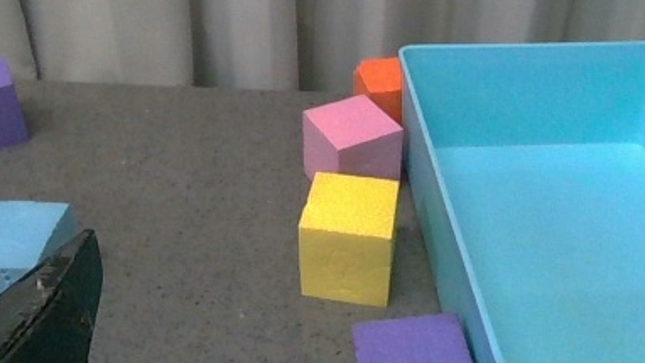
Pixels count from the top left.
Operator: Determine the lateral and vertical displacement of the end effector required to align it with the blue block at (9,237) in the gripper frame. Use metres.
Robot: left: 0.20 metres; down: 0.22 metres
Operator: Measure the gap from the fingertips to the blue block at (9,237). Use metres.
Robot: 0.38 metres
